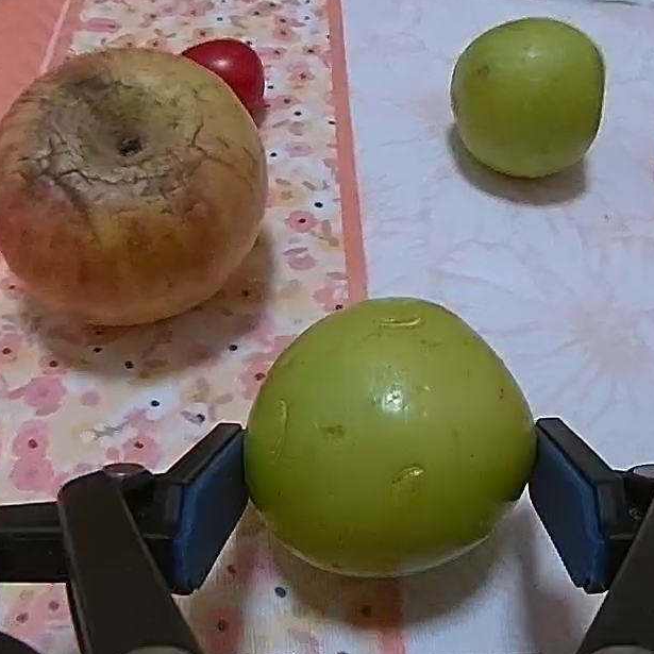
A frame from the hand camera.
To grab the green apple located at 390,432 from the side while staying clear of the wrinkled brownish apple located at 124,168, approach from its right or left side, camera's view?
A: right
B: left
A
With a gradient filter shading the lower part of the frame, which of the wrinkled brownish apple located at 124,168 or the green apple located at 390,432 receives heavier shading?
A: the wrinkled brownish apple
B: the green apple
B
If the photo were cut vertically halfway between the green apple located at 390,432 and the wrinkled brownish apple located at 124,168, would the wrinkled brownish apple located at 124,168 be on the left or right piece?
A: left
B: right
A
